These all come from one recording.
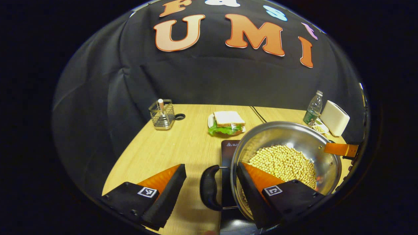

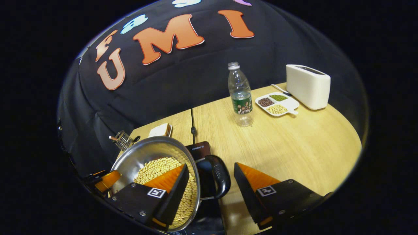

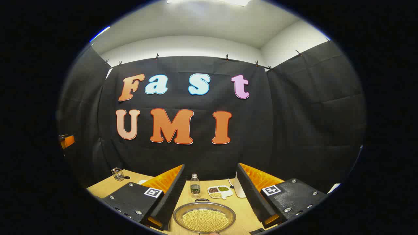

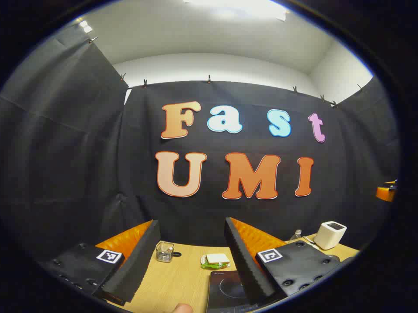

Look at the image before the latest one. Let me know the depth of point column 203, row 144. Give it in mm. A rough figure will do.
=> Depth: 819 mm.
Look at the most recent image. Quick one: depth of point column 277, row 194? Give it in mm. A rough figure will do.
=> It's 774 mm away.
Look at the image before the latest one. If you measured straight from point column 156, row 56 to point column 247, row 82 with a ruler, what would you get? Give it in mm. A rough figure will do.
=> approx 1087 mm
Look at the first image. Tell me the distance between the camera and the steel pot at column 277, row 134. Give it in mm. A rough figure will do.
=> I'd say 207 mm.
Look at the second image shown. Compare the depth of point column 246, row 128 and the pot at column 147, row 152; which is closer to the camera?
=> The pot at column 147, row 152, by the look of it.
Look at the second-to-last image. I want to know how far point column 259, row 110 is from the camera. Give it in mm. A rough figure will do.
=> Approximately 935 mm.
